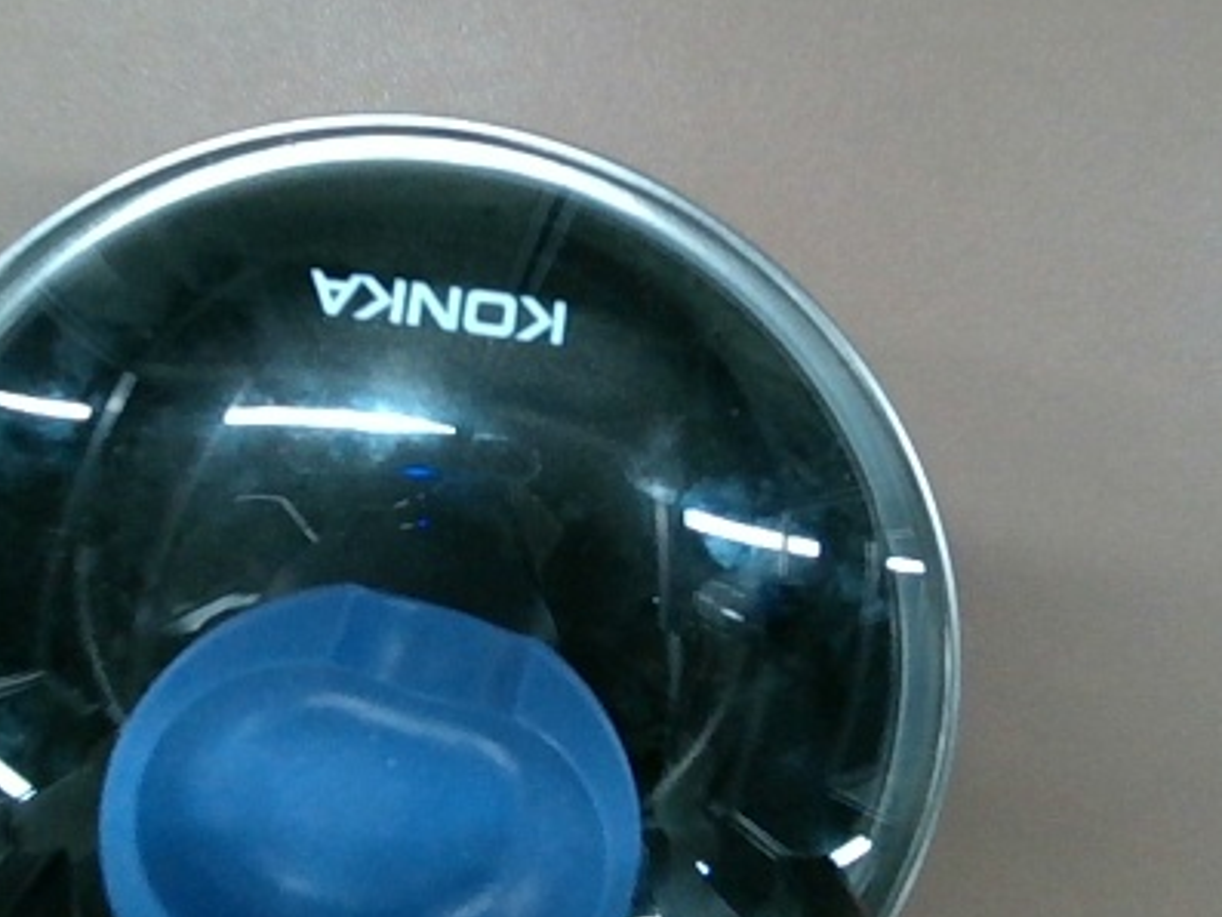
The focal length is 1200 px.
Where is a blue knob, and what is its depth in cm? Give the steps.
Location: (361, 863)
Endpoints: (110, 766), (628, 902)
Size in the image = sqrt((628 - 110)**2 + (902 - 766)**2) = 536 px
Physical size ~ 5.9 cm
Depth = focal length * physical size / size in the image = 1200 * 5.9 / 536 = 13.2 cm
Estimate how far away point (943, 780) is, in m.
0.184
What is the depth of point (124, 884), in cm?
12.9
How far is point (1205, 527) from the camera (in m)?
0.267
